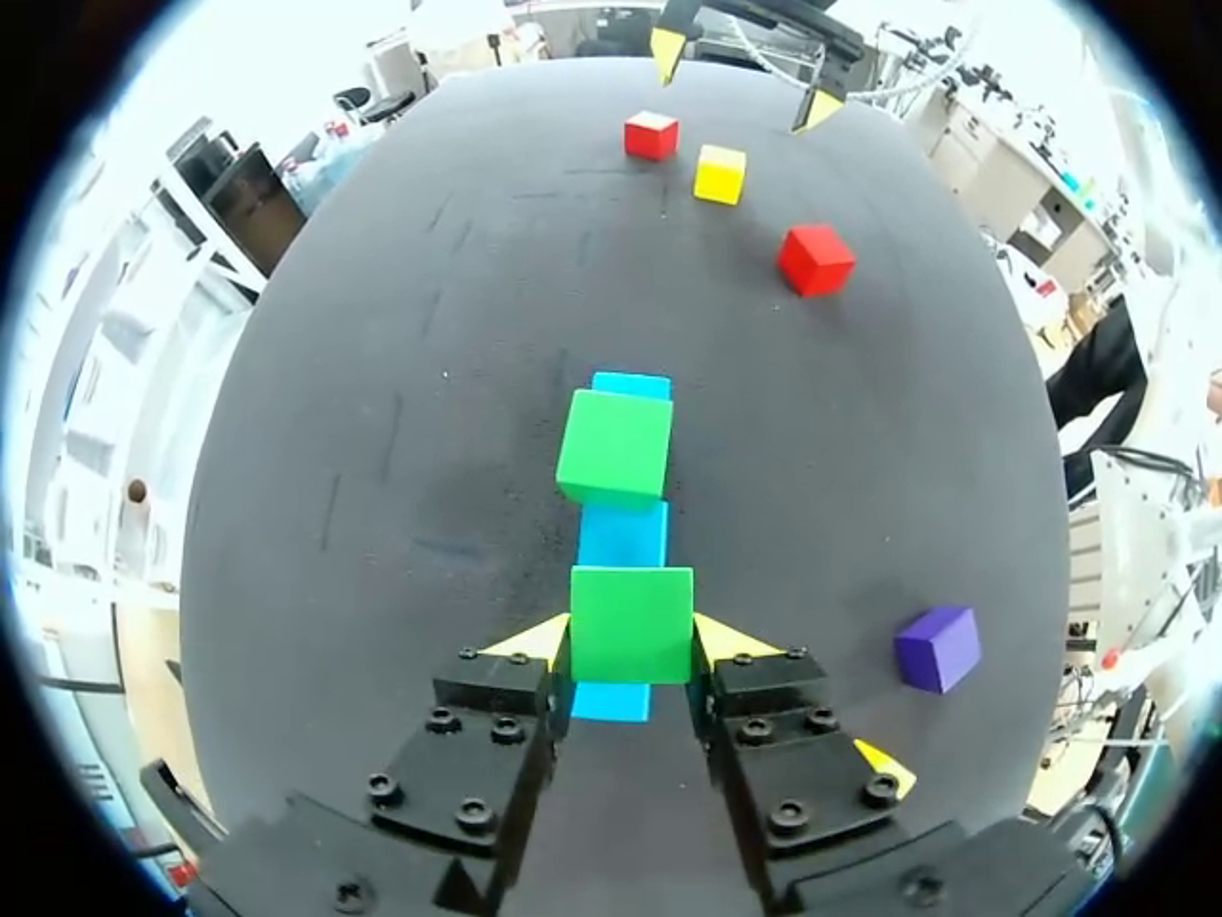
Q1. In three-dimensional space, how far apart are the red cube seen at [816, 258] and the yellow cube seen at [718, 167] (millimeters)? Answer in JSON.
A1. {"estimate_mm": 94}

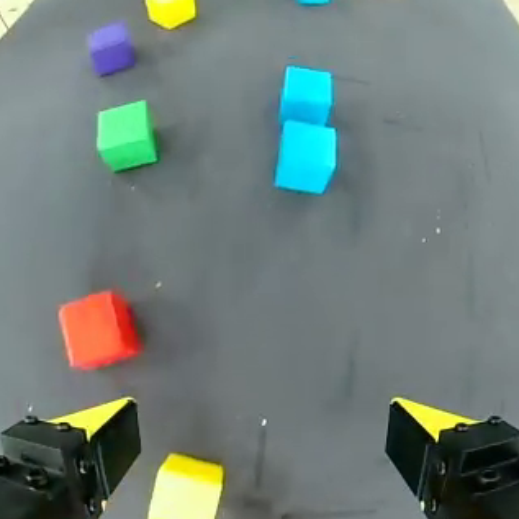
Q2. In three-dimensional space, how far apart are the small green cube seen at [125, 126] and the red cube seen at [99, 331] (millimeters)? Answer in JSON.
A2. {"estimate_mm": 116}

